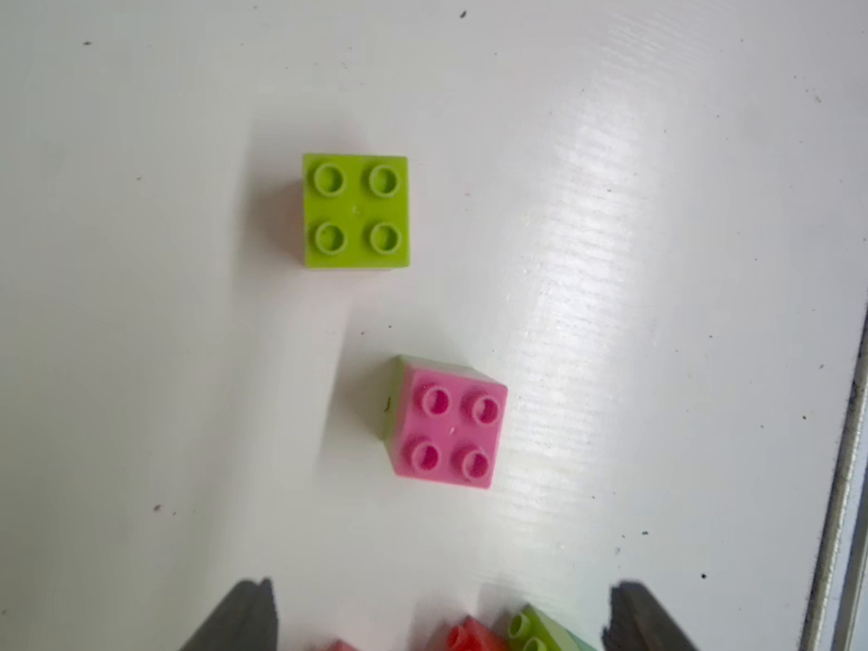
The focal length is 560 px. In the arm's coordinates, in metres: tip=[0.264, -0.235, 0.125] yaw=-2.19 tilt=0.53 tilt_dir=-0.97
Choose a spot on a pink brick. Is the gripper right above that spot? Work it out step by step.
Pink brick: pixel (448, 424)
Where the gripper would land: (379, 449)
Gap right in the picture: about 0.018 m
Gap up in the picture: about 0.015 m
Picture right, in the arm's axes = (cos(yaw), sin(yaw)) = (cos(-2.19), sin(-2.19)) = (-0.580, -0.814)
Picture up, in the arm's axes = (-sin(yaw), cos(yaw)) = (0.814, -0.580)
Move = gap right * picture right + gap up * picture up = 0.018 * (-0.580, -0.814) + 0.015 * (0.814, -0.580) = (0.002, -0.023) m
Goal = tip + move = (0.264, -0.235) + (0.002, -0.023) = (0.266, -0.258) m
Length of the move = sqrt(0.002^2 + (-0.023)^2) = 0.023 m
Lined up (within 0.02 m)? 0.023 >= 0.02, so no
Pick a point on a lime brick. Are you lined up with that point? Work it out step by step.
Lime brick: pixel (356, 211)
Where the gripper would land: (379, 449)
Gap right in the picture: about -0.012 m
Gap up in the picture: about 0.077 m
Picture right, in the arm's axes = (cos(yaw), sin(yaw)) = (cos(-2.19), sin(-2.19)) = (-0.580, -0.814)
Picture up, in the arm's axes = (-sin(yaw), cos(yaw)) = (0.814, -0.580)
Move = gap right * picture right + gap up * picture up = -0.012 * (-0.580, -0.814) + 0.077 * (0.814, -0.580) = (0.070, -0.035) m
Goal = tip + move = (0.264, -0.235) + (0.070, -0.035) = (0.334, -0.270) m
Length of the move = sqrt(0.070^2 + (-0.035)^2) = 0.078 m
Lined up (within 0.02 m)? 0.078 >= 0.02, so no
